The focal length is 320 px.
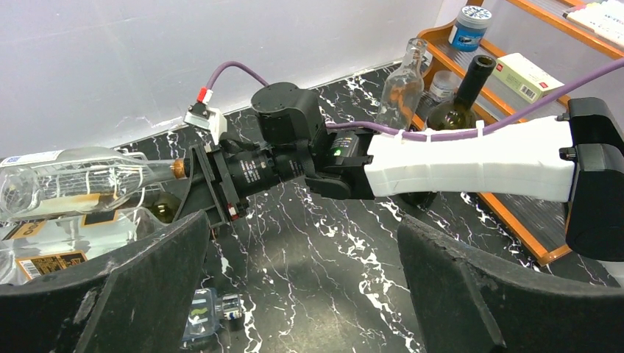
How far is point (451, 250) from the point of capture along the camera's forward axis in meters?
0.097

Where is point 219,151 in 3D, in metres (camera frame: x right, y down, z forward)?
(-0.103, -0.034, 0.378)

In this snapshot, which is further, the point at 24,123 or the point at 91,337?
the point at 24,123

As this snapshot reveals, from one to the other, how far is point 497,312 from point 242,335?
46.2 centimetres

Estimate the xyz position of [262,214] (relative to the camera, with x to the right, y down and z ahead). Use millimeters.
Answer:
(-81, 64, 593)

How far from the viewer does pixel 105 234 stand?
0.372 m

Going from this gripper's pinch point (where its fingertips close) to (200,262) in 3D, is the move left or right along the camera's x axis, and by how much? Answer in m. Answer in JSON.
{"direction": "left", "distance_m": 0.044}

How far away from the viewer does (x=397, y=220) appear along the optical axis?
595 millimetres

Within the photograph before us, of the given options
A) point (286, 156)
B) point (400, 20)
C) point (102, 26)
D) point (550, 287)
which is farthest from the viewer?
point (400, 20)

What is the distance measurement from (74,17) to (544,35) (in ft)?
2.933

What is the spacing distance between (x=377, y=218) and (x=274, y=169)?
278 millimetres

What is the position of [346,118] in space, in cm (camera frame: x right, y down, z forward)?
(9.8, -14.8, 76.7)

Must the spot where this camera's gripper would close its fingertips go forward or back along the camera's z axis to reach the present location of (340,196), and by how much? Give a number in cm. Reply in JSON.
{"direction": "forward", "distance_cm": 22.2}

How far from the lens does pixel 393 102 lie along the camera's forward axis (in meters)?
0.562

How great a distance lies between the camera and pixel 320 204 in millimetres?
611

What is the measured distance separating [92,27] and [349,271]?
1.980ft

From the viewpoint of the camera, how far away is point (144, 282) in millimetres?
91

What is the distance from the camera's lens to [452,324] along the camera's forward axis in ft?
0.308

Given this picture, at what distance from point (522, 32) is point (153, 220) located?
826 mm

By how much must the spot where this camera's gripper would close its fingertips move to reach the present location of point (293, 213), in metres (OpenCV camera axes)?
(-0.022, 0.046, 0.447)

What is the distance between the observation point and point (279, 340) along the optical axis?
0.463 m

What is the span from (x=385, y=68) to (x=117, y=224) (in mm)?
781

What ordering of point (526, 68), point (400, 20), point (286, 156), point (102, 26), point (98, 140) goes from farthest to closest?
1. point (400, 20)
2. point (98, 140)
3. point (526, 68)
4. point (102, 26)
5. point (286, 156)

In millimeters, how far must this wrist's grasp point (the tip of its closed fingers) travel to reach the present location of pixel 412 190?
229

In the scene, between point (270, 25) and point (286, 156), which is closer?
point (286, 156)

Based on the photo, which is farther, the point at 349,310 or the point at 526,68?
the point at 526,68

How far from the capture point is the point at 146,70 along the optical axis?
63.2 centimetres
